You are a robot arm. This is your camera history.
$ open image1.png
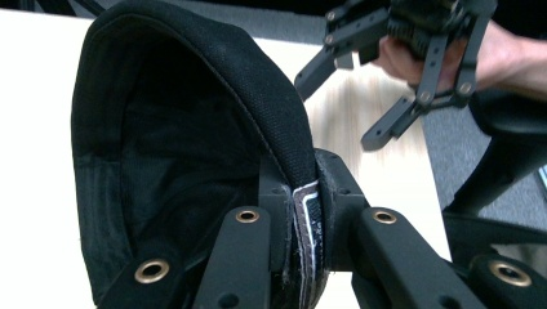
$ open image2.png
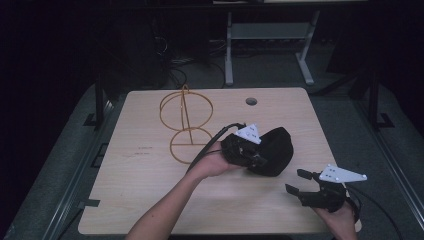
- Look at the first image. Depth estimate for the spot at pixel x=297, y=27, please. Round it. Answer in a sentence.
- The estimated depth of the spot at pixel x=297, y=27 from the camera is 1.33 meters.
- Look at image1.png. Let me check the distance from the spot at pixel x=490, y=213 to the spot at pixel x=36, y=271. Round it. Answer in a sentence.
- In the real scene, the spot at pixel x=490, y=213 and the spot at pixel x=36, y=271 are separated by 1.26 meters, point to point.
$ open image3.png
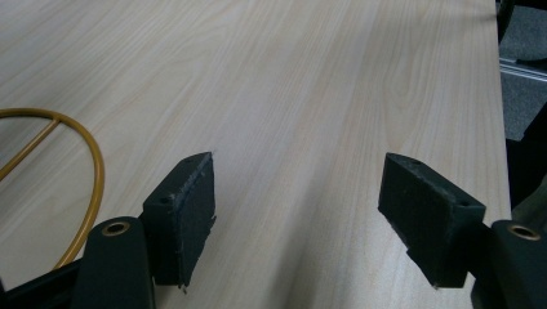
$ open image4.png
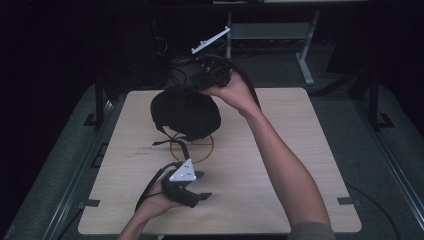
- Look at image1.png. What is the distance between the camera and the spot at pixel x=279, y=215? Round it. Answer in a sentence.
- The spot at pixel x=279, y=215 lies at roughly 0.08 meters from the camera.
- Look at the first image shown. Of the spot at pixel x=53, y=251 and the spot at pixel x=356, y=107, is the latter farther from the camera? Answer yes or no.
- yes
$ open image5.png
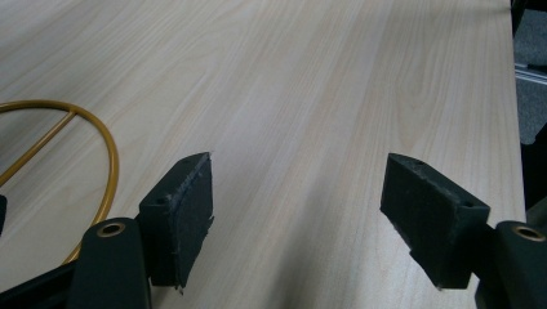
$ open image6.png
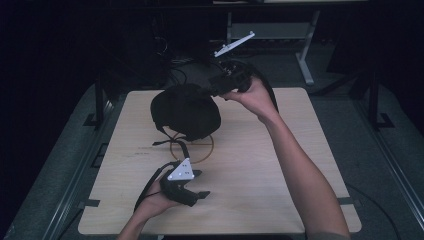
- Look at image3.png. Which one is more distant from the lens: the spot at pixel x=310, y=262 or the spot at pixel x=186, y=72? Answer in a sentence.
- Ranking the spot at pixel x=310, y=262 and the spot at pixel x=186, y=72 by depth, the farther comes out as the spot at pixel x=186, y=72.
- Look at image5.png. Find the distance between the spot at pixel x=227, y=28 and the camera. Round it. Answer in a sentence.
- The estimated depth of the spot at pixel x=227, y=28 from the camera is 0.26 meters.
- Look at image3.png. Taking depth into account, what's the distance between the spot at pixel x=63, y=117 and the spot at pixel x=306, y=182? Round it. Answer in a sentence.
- The spot at pixel x=63, y=117 and the spot at pixel x=306, y=182 are 0.18 meters apart.
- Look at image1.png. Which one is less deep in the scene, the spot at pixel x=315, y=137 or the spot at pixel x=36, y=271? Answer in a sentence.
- Between the spot at pixel x=36, y=271 and the spot at pixel x=315, y=137, the nearer to the camera turns out to be the spot at pixel x=36, y=271.
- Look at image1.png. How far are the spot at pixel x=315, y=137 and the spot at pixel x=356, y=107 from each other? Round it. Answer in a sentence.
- The 3D distance between the spot at pixel x=315, y=137 and the spot at pixel x=356, y=107 comes to 0.07 meters.
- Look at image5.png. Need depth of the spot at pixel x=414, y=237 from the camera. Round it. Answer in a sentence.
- Relative to the camera, the spot at pixel x=414, y=237 sits at a depth of 0.09 meters.
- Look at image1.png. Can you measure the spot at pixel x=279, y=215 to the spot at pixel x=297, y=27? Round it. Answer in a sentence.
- A straight line from the spot at pixel x=279, y=215 to the spot at pixel x=297, y=27 would be 1.41 meters long.
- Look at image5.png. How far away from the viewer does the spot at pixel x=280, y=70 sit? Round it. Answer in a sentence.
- The distance from the camera to the spot at pixel x=280, y=70 is 0.23 meters.
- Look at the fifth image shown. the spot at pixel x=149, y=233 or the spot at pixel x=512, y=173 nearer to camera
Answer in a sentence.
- Between the spot at pixel x=149, y=233 and the spot at pixel x=512, y=173, the lens is nearest to the spot at pixel x=149, y=233.
